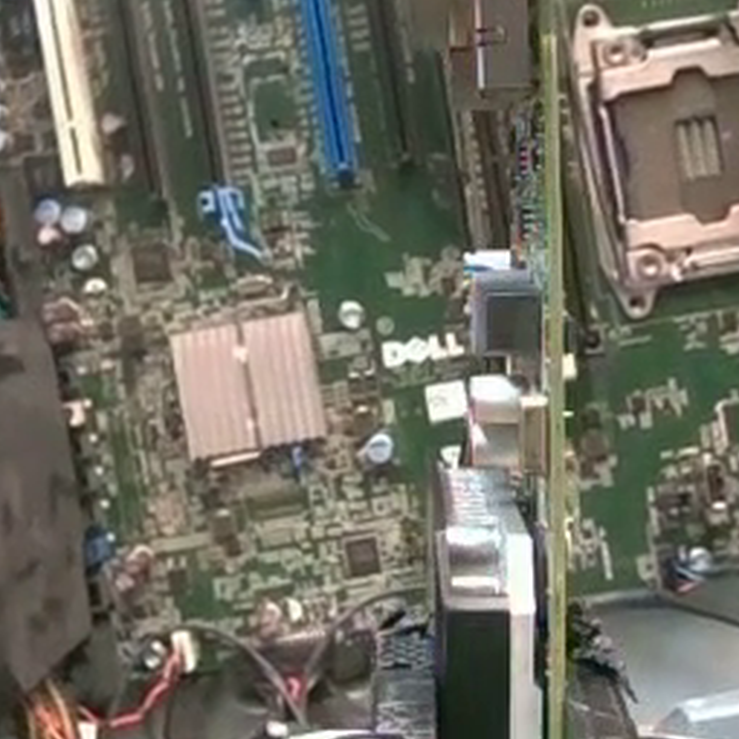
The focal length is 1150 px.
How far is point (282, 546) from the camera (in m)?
0.375
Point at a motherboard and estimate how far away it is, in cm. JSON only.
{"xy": [250, 218], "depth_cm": 37.2}
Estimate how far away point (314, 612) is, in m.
0.376
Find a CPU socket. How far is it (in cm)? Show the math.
Pixel: (702, 163)
Opposite edges: (674, 20), (719, 277)
Size in pixels = √((719 - 674)² + (277 - 20)²) = 261 px
True size ≈ 8.5 cm
Depth = focal length × true size / size in pixels = 1150 × 8.5 / 261 = 37.5 cm
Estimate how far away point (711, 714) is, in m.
0.301
